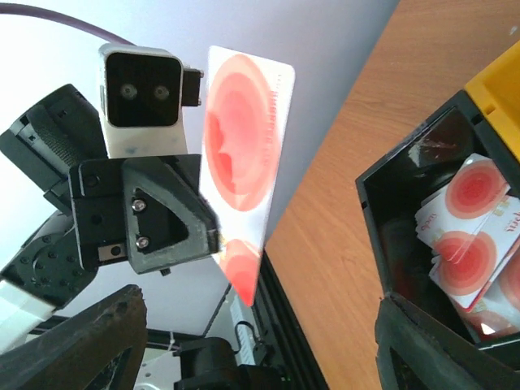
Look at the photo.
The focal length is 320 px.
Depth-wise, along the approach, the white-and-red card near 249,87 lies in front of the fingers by 0.03 meters.
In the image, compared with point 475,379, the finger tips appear higher.
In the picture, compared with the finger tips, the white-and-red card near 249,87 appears higher.
